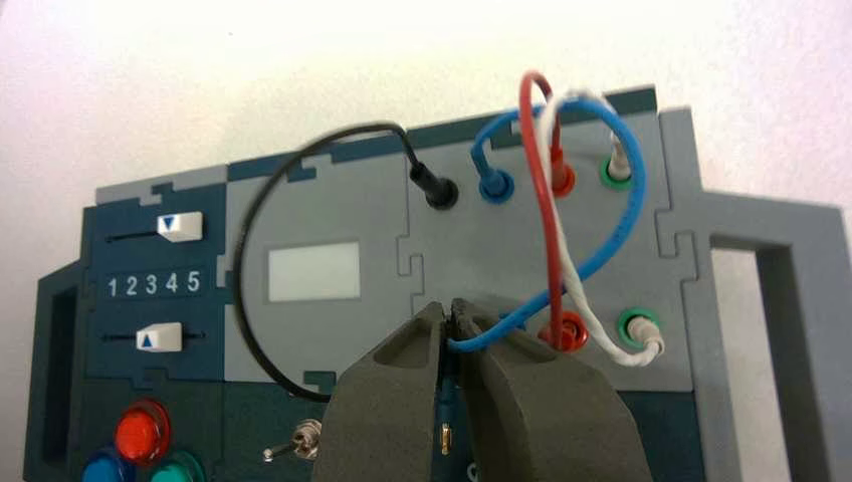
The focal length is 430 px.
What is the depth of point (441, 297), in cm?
17.6
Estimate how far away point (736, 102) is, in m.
0.226
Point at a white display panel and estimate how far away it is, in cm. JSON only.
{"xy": [313, 270], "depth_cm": 19.7}
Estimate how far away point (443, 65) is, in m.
0.283
